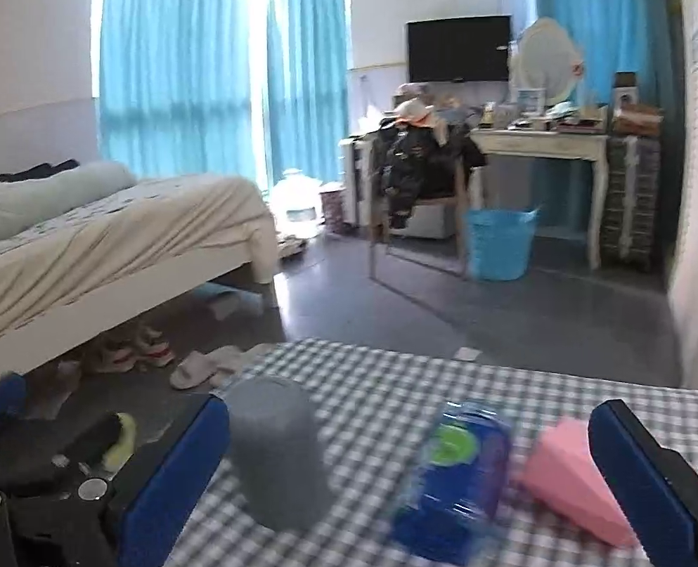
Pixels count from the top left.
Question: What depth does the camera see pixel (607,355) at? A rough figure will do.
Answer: 4 ft

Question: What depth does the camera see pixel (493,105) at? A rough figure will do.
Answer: 8 ft

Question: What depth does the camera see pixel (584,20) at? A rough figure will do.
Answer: 6 ft

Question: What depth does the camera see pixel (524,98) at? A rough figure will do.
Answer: 7 ft

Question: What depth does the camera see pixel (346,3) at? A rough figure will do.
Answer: 9 ft

